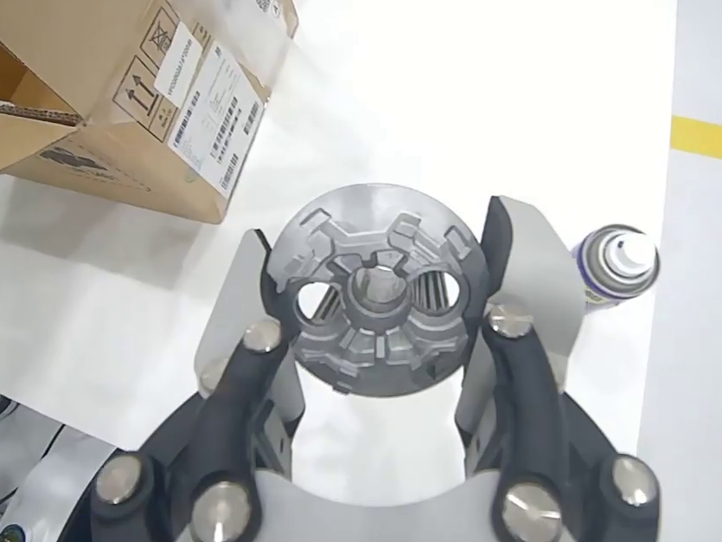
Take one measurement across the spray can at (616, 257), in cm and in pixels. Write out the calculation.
Physical size ≈ 4.3 cm
Opposite edges: (607, 225), (629, 299)
Size in the image = √((629 - 607)² + (299 - 225)²) = 77 px
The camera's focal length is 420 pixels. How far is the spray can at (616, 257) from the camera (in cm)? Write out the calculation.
Depth = focal length × physical size / size in the image = 420 × 4.3 / 77 = 23.5 cm
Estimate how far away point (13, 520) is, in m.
0.587
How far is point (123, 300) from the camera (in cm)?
35.5
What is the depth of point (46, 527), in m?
0.576
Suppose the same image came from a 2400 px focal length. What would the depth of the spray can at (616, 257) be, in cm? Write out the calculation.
Depth = focal length × physical size / size in the image = 2400 × 4.3 / 77 = 134.0 cm
